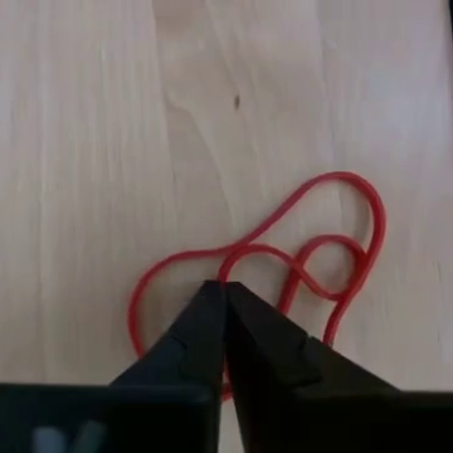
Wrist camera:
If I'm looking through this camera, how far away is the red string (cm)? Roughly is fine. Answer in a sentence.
Measured from the camera, the red string is 10 cm away.
